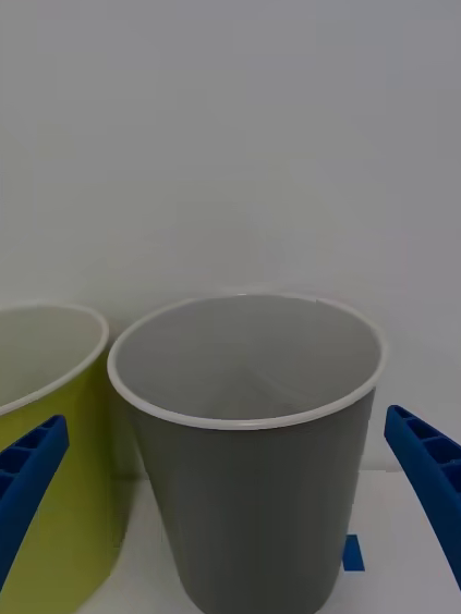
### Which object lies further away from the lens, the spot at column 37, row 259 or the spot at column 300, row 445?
The spot at column 37, row 259.

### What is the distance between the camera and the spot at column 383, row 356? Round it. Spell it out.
Twenty-nine centimetres.

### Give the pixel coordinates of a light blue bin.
Light blue bin not visible.

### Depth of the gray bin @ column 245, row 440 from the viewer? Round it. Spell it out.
Twenty-four centimetres.

